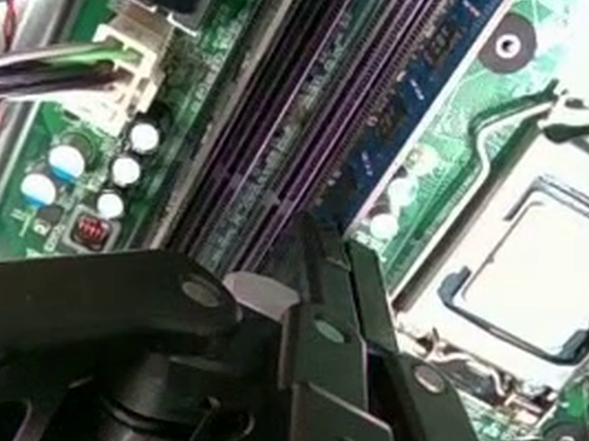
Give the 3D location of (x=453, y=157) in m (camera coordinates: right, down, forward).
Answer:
(0.035, -0.013, 0.197)

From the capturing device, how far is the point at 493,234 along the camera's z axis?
7.86 inches

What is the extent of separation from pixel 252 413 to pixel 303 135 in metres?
0.090

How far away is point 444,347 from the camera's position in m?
0.213

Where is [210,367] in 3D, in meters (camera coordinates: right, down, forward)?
(-0.011, 0.019, 0.111)

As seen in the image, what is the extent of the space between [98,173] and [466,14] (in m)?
0.085

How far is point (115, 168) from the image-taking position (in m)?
0.188

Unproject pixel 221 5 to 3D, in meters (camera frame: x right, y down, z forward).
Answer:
(-0.015, -0.043, 0.183)

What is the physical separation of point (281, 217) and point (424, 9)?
0.173 feet

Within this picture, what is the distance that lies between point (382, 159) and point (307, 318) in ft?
0.213

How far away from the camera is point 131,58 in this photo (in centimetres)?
16.6

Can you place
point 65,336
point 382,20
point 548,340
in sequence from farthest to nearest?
point 548,340 > point 382,20 > point 65,336

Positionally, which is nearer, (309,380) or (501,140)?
(309,380)

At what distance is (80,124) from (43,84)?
0.041m

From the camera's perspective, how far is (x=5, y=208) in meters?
0.207

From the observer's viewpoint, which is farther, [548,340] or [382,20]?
[548,340]

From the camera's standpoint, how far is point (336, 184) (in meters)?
0.193

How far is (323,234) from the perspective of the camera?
167mm

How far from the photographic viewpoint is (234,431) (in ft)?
0.370

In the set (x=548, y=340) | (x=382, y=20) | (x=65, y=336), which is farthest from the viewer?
(x=548, y=340)

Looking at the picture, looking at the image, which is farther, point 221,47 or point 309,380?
point 221,47

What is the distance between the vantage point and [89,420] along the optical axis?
0.110 m
